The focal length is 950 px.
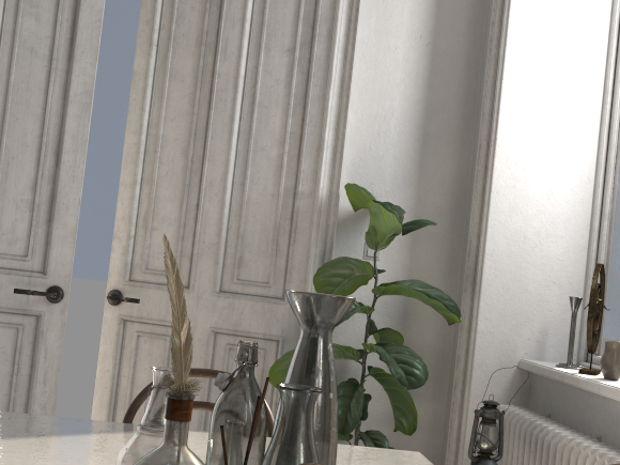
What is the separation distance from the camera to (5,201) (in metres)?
4.32

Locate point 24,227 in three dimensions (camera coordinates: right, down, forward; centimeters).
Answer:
(-131, -2, 433)

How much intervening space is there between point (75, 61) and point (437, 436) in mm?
2421

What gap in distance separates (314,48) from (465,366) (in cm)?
163

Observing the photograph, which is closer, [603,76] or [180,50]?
[603,76]

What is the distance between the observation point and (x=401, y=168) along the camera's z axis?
447cm

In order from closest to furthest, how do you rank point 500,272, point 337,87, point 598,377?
point 598,377 → point 500,272 → point 337,87

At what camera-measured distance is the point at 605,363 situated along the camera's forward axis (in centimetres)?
342

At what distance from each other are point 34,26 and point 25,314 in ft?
4.37

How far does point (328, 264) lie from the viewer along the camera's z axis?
13.9 ft

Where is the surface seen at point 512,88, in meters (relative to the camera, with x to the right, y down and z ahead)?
(0.89, -0.63, 4.16)

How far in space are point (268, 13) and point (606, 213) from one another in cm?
184

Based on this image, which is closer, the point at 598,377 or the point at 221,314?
the point at 598,377

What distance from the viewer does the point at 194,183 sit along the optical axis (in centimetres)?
465

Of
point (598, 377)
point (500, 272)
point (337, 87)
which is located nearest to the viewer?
point (598, 377)

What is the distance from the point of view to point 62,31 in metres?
4.37

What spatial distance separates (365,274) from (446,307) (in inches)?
16.5

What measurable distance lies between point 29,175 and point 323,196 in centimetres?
136

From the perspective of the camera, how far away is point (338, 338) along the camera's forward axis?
14.5ft

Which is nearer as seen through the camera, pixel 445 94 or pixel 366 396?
pixel 366 396

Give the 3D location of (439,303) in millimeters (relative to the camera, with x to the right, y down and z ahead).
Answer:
(541, 294, 3960)

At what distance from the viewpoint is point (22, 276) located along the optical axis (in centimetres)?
429

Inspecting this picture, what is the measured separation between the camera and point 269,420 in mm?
2420
